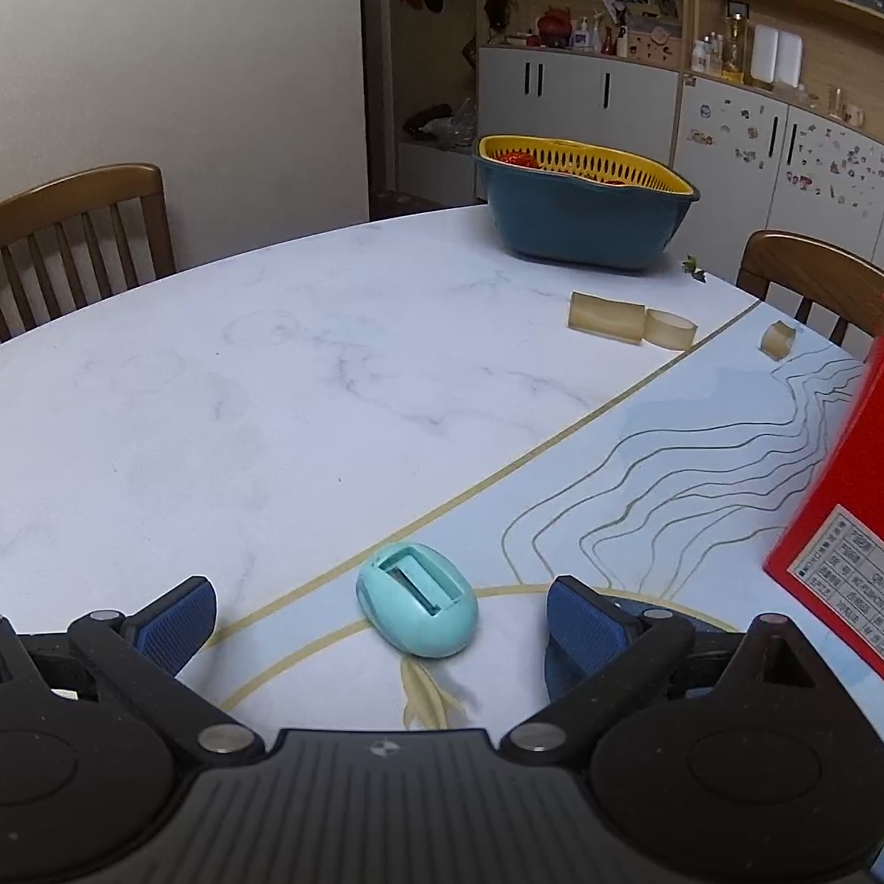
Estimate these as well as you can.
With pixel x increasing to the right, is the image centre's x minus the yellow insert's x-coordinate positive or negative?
negative
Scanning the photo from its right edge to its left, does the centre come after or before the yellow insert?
after
